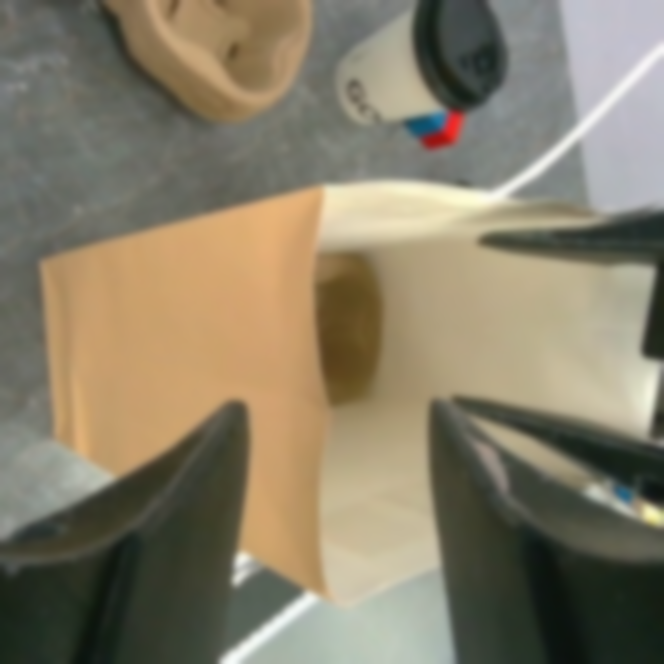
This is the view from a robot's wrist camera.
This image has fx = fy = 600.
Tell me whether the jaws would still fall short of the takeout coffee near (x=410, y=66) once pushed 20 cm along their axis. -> yes
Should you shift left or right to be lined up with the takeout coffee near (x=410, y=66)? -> right
